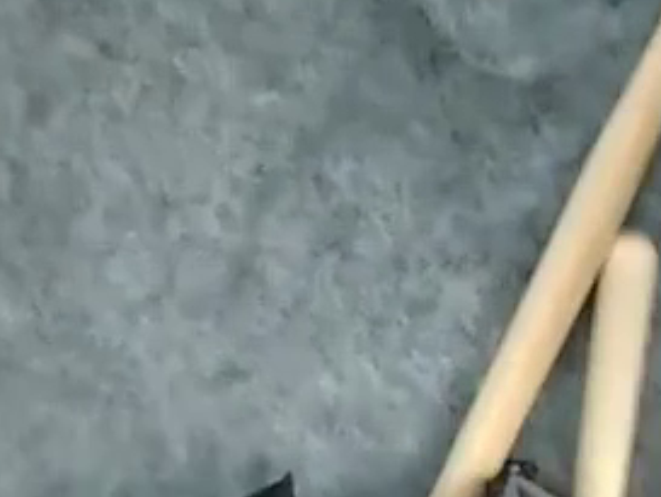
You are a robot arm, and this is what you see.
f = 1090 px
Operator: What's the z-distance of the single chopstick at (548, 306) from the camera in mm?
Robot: about 112 millimetres
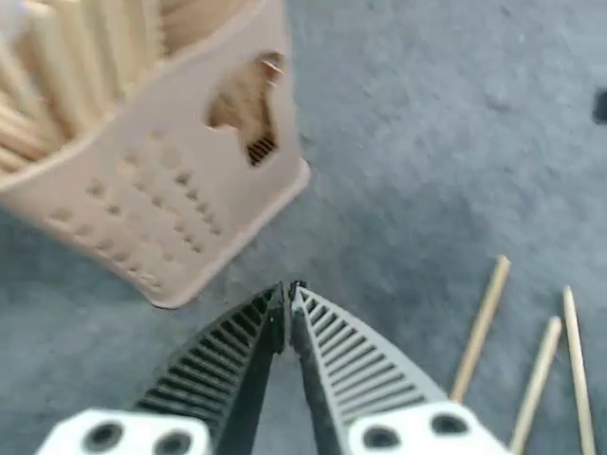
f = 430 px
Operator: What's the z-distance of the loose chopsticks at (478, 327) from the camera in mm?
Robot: about 246 millimetres
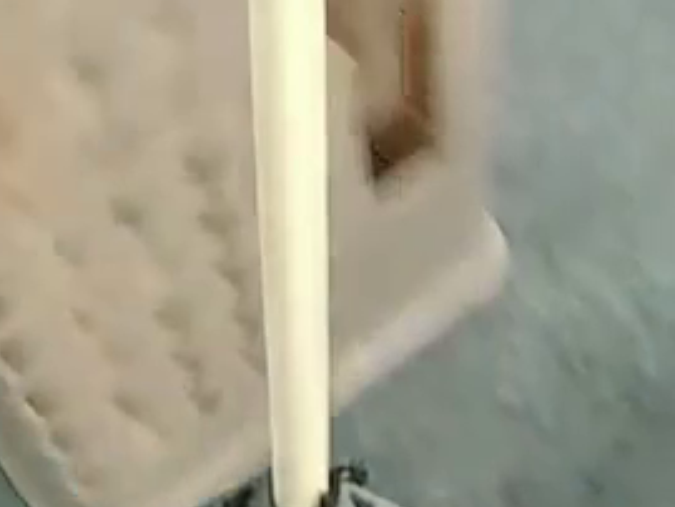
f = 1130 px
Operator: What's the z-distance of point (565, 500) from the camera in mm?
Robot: about 261 millimetres
